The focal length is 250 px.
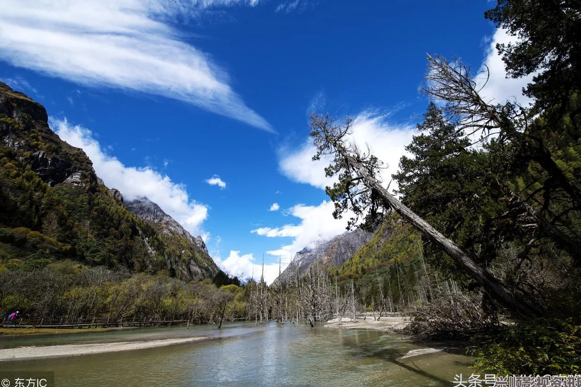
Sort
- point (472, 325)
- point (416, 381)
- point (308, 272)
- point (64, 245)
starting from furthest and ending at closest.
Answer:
point (64, 245)
point (308, 272)
point (472, 325)
point (416, 381)

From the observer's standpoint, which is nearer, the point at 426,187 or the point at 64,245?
the point at 426,187

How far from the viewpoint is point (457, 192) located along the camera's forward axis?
36.9 feet

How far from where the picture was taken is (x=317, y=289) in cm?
5329

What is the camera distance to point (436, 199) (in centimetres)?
1217

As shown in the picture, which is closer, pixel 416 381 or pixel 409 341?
pixel 416 381

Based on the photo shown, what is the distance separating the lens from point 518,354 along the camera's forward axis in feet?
14.5

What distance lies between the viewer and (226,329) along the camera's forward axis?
43183 mm

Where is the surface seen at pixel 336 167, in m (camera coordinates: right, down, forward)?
(2.32, -1.30, 12.66)

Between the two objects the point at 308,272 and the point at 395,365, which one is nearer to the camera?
the point at 395,365

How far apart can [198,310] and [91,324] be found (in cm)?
2107

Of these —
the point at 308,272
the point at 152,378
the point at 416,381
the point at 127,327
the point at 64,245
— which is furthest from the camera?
the point at 64,245

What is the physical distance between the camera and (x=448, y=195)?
11818 mm

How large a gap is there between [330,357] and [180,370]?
8547mm

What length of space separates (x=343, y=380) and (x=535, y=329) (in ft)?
25.8

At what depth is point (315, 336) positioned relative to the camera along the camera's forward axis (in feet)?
95.3

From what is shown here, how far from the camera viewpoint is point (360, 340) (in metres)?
23.4

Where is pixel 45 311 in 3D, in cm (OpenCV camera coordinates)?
(-3386, 1631, 3525)

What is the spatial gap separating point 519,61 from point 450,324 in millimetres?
16220

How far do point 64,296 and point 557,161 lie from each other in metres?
96.4

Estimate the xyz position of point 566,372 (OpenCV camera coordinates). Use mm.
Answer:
(4207, 2721, 3773)

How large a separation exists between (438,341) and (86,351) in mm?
25968

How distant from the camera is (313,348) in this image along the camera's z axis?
64.5 ft
